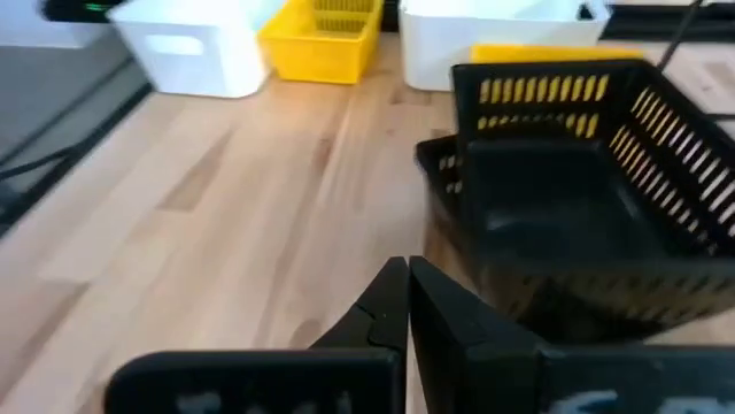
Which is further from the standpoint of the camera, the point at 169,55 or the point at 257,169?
the point at 169,55

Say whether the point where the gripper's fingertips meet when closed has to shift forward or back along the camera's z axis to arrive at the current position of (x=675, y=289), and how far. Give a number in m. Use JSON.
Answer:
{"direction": "forward", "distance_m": 0.061}

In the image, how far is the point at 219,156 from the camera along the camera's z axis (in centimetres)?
34.4

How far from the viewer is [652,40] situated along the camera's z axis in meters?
0.485

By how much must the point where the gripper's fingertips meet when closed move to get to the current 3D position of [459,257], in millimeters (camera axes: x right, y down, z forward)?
(48, 15, 143)

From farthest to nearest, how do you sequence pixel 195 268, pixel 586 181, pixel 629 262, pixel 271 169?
pixel 271 169 > pixel 586 181 > pixel 195 268 > pixel 629 262

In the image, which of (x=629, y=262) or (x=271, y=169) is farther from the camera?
(x=271, y=169)

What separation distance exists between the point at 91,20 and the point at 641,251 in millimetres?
788

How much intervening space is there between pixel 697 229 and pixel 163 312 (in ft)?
1.126

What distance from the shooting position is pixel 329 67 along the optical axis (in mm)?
409

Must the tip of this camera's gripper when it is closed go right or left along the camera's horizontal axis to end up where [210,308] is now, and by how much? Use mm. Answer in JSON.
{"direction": "left", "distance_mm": 116}

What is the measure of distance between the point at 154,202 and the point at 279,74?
222 millimetres

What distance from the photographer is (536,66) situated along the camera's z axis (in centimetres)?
28.0

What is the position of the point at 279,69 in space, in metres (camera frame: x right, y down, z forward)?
(-0.107, -0.157, 0.422)

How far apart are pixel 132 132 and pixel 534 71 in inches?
14.91

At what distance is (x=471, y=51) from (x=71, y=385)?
395 mm

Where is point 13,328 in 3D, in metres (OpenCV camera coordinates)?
(-0.227, 0.076, 0.232)

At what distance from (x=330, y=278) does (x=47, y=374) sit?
0.560 ft

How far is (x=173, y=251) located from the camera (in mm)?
270

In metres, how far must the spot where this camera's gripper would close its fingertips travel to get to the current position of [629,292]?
0.128

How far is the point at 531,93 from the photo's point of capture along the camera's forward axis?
29.3 centimetres

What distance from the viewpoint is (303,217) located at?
11.44 inches

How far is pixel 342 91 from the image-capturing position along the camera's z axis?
416mm

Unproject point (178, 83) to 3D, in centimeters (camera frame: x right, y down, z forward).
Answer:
(-21.6, -13.7, 40.8)

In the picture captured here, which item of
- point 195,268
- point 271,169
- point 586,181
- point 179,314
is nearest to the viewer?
point 179,314

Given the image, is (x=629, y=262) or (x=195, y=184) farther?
(x=195, y=184)

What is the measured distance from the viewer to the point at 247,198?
12.03 inches
